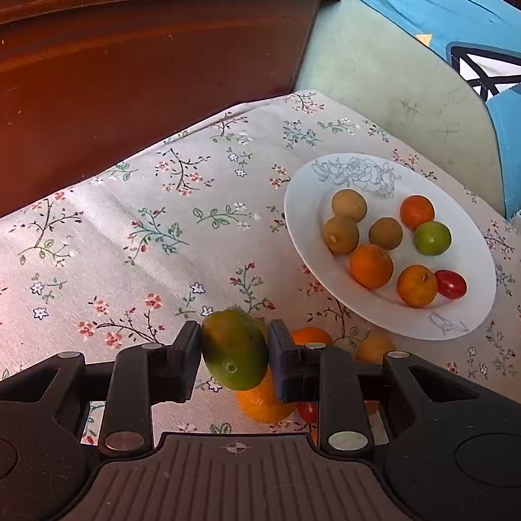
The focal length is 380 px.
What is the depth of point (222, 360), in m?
0.137
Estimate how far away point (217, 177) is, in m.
0.322
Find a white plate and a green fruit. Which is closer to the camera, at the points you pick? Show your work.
White plate: at (385, 183), depth ~ 35.3 cm
Green fruit: at (235, 349), depth ~ 13.7 cm
Compare the depths: 13.7 < 35.3
Answer: green fruit
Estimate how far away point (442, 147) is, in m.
0.388
